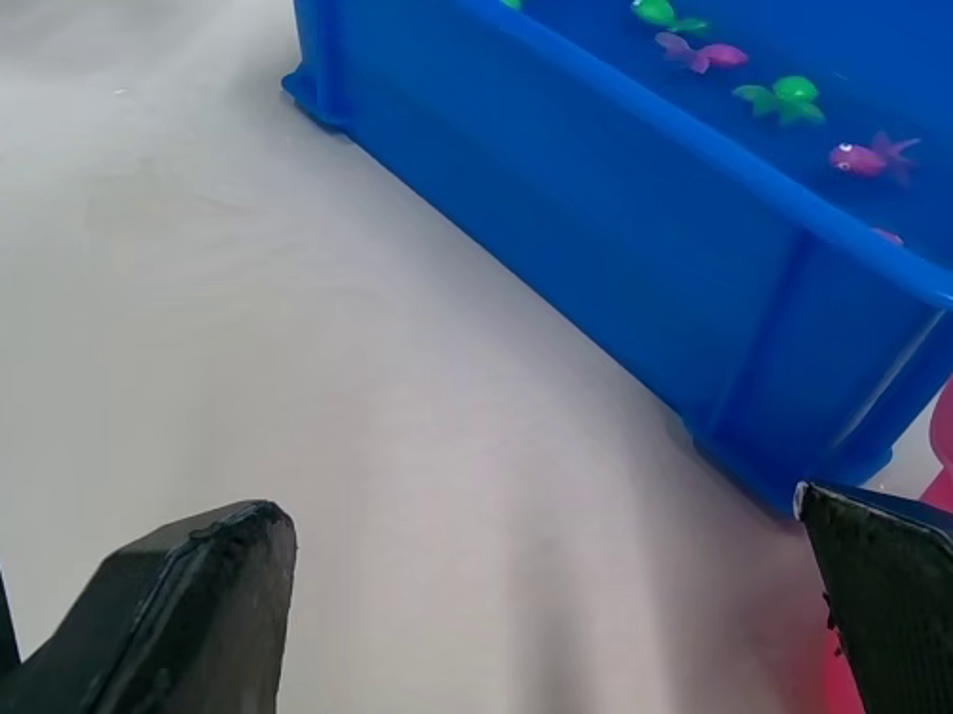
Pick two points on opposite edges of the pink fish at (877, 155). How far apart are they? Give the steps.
Physical size ~ 3.0 cm
Opposite edges: (837, 147), (914, 163)
Apparent size = sqrt((914 - 837)**2 + (163 - 147)**2) = 79 px
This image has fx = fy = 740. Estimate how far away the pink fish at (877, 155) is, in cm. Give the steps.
Depth = focal length * physical size / apparent size = 740 * 3.0 / 79 = 28.1 cm
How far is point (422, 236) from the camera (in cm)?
26.8
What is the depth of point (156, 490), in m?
0.20
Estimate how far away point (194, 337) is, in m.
0.23
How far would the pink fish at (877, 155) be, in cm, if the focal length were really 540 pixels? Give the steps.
Depth = focal length * physical size / apparent size = 540 * 3.0 / 79 = 20.5 cm
